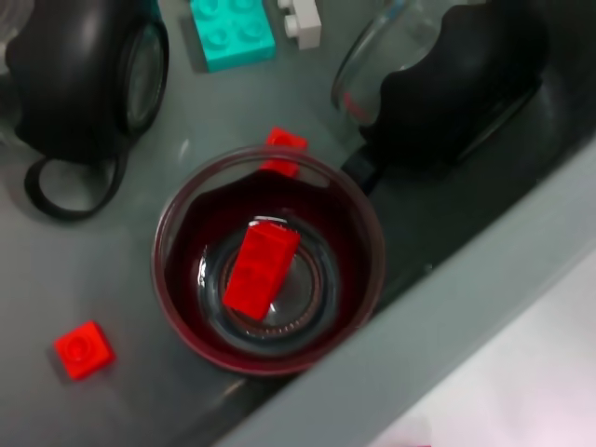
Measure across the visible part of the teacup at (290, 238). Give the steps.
Real size: about 7.6 cm
Edges: (175, 329), (357, 186)
Size in pixels = sqrt((357 - 175)^2 + (329 - 186)^2) = 231 px
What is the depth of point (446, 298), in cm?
7.2
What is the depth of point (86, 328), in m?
0.211
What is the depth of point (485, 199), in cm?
23.9
